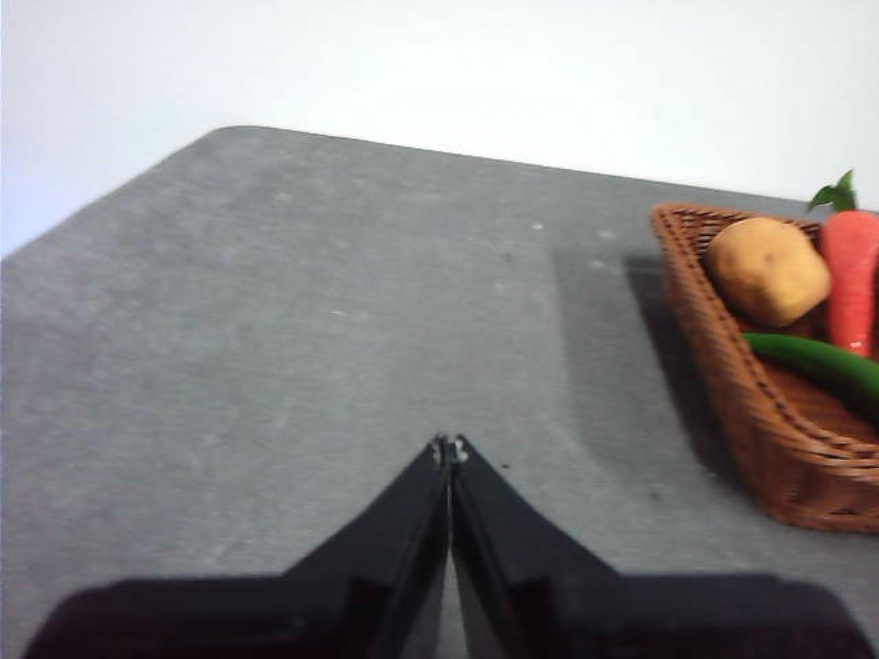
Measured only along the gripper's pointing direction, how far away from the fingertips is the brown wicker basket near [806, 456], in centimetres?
The approach-axis offset between the TCP and the brown wicker basket near [806, 456] is 10.2 cm.
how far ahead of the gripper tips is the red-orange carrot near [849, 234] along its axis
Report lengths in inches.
Along the tool axis, the red-orange carrot near [849, 234] sits beyond the tool tip by 12.8 in.
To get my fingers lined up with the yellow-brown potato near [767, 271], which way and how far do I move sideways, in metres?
To line the gripper up with the yellow-brown potato near [767, 271], it needs to move 0.207 m right.
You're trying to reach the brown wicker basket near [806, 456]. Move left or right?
Aligning the TCP with the brown wicker basket near [806, 456] requires a shift to the right.
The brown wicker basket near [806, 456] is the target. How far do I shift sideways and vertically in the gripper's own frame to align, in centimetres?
The sideways and vertical offset from the gripper's axis to the brown wicker basket near [806, 456] is 14.2 cm right and 6.3 cm down.
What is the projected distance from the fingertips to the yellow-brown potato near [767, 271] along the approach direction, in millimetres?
The approach-axis offset between the TCP and the yellow-brown potato near [767, 271] is 282 mm.
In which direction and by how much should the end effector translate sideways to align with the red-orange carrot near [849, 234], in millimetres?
Lining my fingers up with the red-orange carrot near [849, 234] takes a sideways move of 283 mm right.
